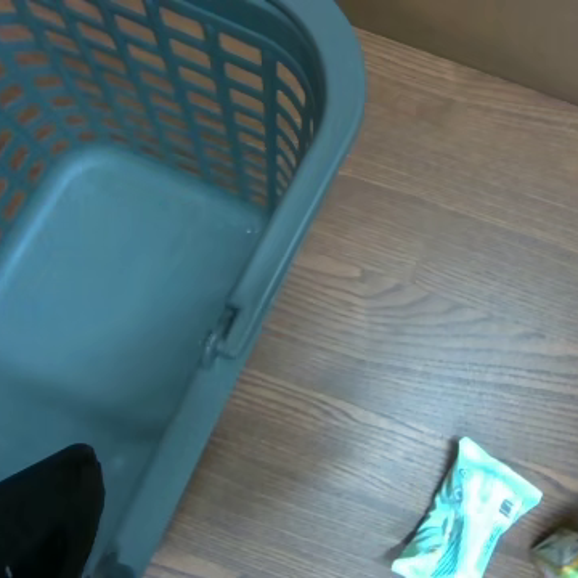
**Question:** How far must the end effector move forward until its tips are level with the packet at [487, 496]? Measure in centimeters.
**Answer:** 24.6 centimetres

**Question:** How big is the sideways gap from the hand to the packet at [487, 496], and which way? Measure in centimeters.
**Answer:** Right by 10.1 centimetres

